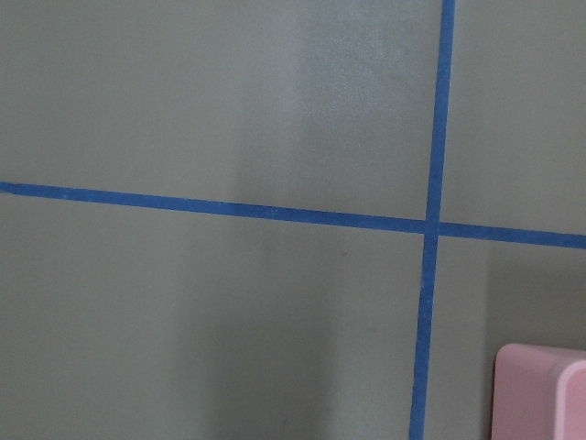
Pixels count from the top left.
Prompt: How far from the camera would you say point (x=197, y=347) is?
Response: Around 31.6 centimetres

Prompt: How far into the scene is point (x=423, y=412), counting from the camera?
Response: Around 29.8 centimetres

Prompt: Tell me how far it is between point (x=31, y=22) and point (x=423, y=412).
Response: Around 44.2 centimetres

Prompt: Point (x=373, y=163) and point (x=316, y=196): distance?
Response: Around 5.0 centimetres

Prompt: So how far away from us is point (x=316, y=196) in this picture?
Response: Around 32.1 centimetres

